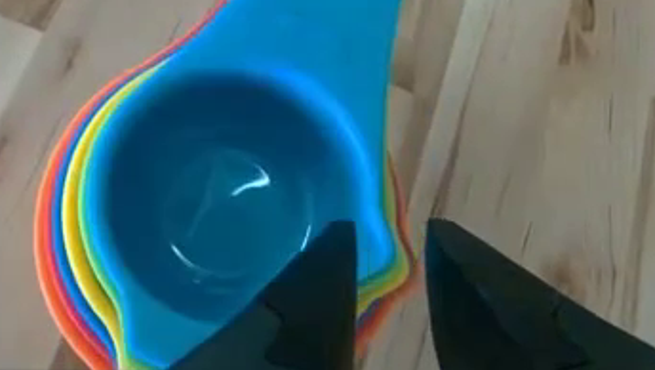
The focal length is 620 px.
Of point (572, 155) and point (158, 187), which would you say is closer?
point (158, 187)

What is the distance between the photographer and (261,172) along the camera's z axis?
0.149 m

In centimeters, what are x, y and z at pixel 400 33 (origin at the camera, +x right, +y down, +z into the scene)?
(2.8, -5.7, 22.8)

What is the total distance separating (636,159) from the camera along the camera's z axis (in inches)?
9.56

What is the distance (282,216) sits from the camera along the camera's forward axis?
0.148m

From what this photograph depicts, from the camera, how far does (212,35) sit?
0.139m

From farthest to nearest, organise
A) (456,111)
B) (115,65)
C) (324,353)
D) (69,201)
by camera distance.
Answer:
(456,111)
(115,65)
(69,201)
(324,353)

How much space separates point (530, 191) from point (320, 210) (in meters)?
0.112

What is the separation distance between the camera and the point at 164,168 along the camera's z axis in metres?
0.138

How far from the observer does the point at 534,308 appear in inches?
2.88

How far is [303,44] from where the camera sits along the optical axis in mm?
146

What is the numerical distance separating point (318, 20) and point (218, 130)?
0.037 meters

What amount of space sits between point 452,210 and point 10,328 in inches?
5.63

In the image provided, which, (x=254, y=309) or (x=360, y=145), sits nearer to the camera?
(x=254, y=309)

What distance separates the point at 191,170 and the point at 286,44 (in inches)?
1.44

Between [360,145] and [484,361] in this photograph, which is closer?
[484,361]

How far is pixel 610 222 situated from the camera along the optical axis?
0.766ft

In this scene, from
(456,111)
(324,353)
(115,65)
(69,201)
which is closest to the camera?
(324,353)

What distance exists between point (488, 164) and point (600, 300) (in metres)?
0.064

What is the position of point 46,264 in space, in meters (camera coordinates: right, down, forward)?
(-0.059, 0.017, 0.133)

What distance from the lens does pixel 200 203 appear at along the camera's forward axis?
0.467ft

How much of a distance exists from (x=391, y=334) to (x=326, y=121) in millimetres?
90

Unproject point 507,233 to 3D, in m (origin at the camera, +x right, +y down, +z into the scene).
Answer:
(0.065, 0.017, 0.222)
